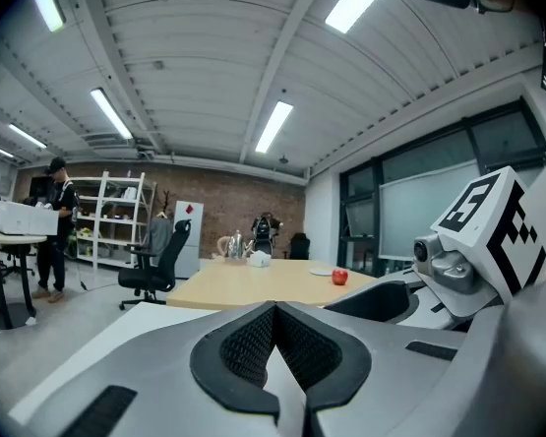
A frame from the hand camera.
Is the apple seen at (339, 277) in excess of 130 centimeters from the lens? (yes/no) No
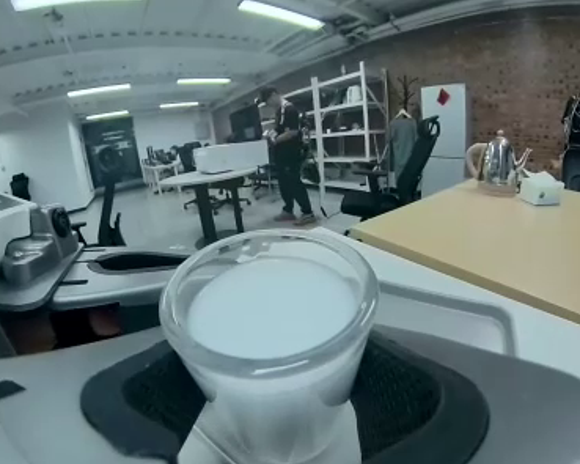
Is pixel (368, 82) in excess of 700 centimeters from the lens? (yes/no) No
